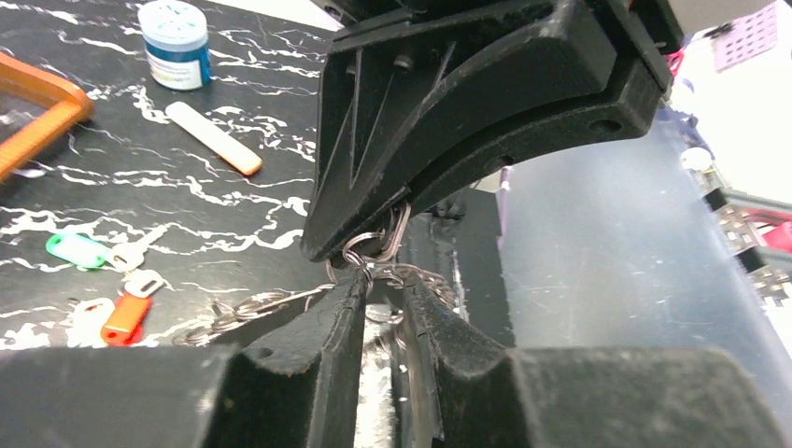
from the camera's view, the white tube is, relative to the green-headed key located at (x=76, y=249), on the right.
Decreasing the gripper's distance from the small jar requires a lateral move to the left.
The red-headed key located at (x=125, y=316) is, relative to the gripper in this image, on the left.
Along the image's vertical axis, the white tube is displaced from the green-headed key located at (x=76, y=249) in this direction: up.
